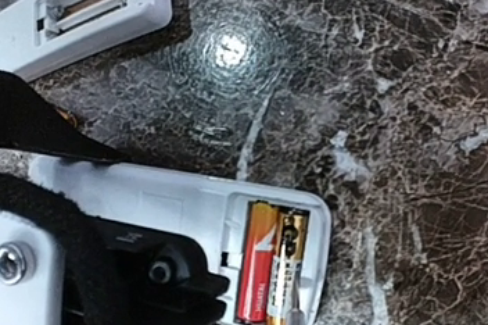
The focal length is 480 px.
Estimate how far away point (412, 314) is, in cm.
16.4
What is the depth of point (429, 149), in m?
0.157
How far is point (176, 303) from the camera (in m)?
0.080
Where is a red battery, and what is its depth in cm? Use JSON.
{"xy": [264, 214], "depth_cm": 16.2}
